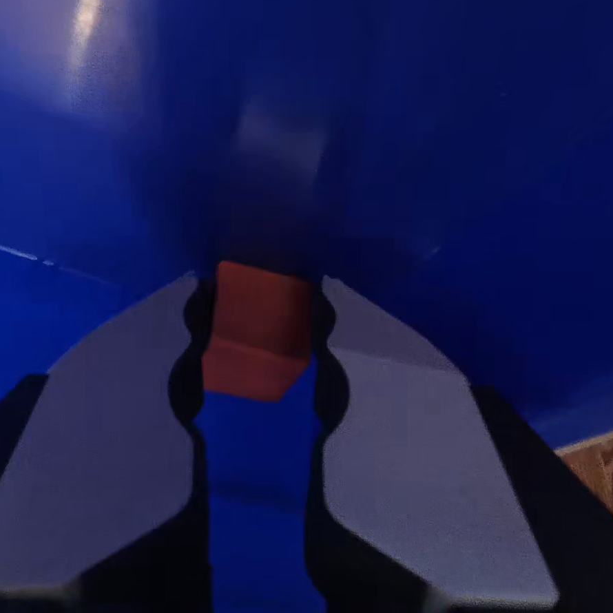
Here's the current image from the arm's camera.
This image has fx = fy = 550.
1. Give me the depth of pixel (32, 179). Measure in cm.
12.1 cm
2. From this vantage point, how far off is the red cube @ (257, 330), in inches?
4.8 in
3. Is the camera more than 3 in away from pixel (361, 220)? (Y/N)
Y
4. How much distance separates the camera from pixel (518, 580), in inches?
2.6 in
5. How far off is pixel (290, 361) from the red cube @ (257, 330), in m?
0.010 m
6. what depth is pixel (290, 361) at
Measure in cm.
12.4 cm
